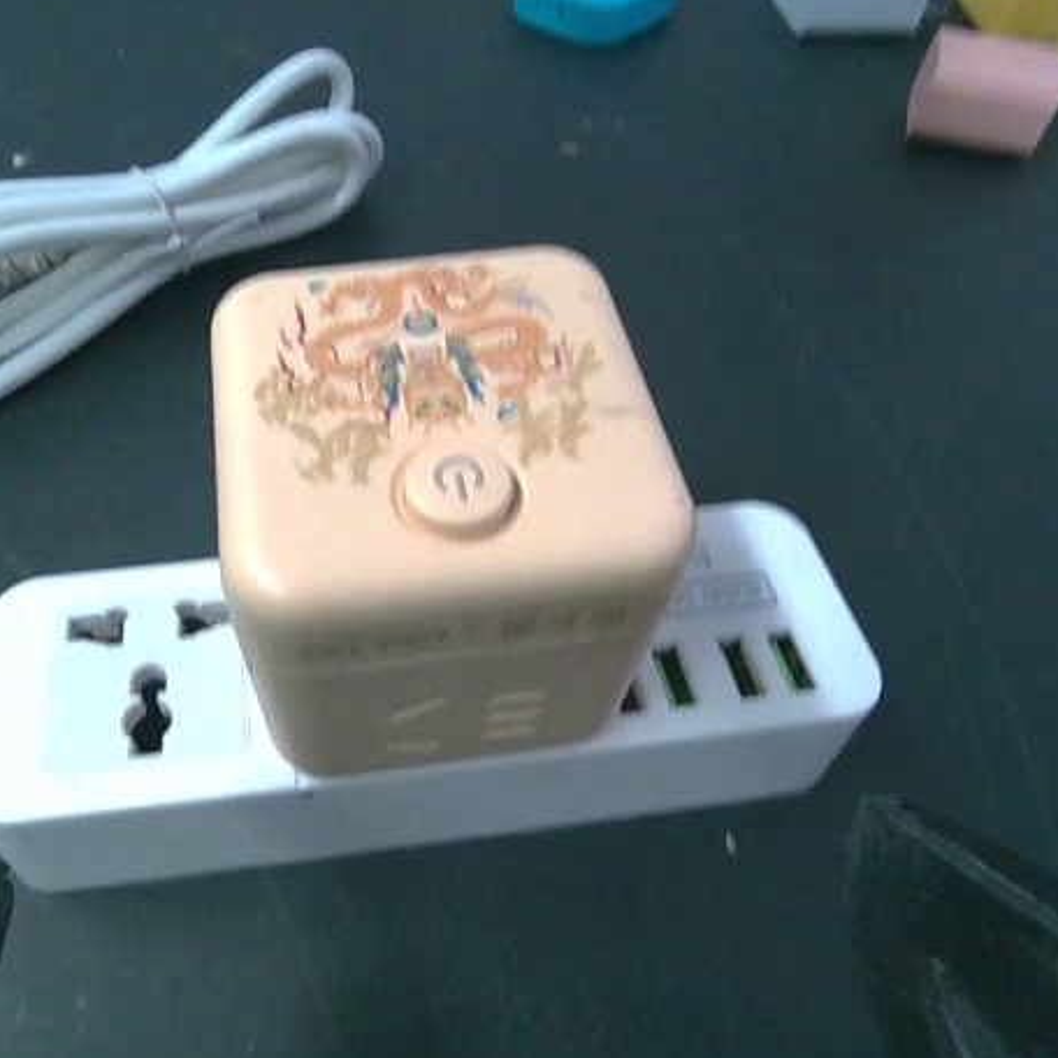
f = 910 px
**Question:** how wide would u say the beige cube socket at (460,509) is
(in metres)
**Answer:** 0.055 metres

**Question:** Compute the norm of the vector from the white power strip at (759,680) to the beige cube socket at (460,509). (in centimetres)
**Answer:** 8.4 centimetres

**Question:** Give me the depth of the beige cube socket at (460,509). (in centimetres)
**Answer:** 10.2 centimetres

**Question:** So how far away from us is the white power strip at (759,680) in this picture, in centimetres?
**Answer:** 15.8 centimetres

